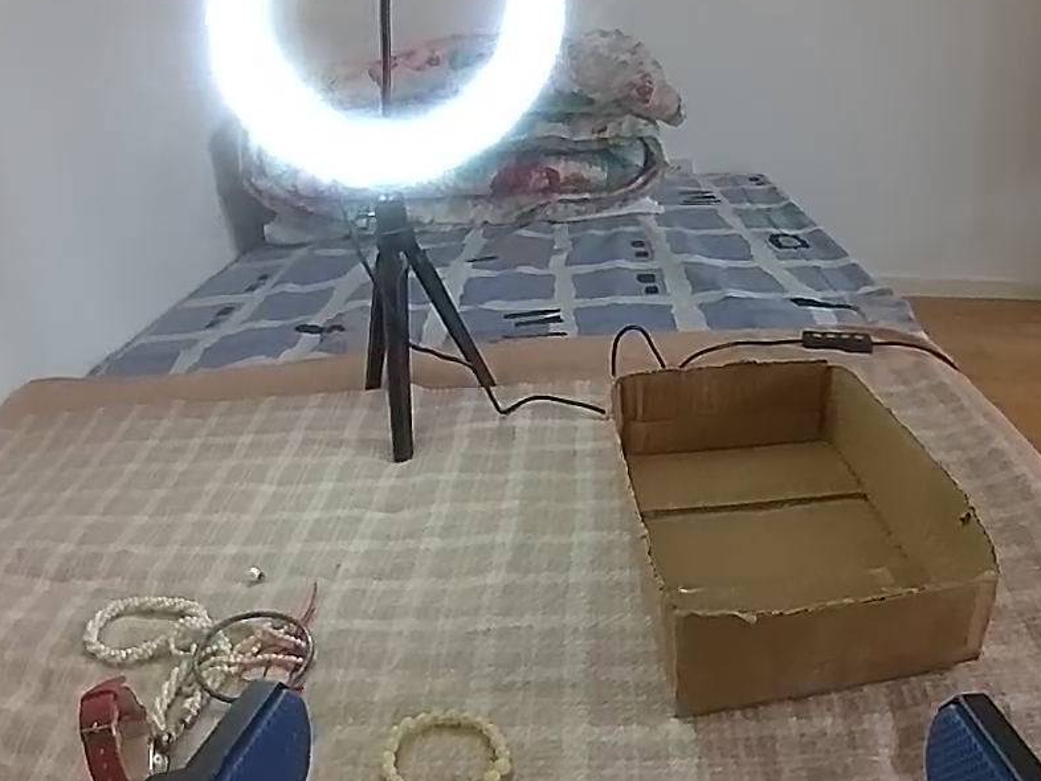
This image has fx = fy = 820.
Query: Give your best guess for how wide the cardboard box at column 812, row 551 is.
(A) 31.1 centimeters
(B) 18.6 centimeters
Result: (B)
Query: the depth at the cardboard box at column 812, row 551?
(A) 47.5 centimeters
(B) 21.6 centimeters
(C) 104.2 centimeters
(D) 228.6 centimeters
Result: (A)
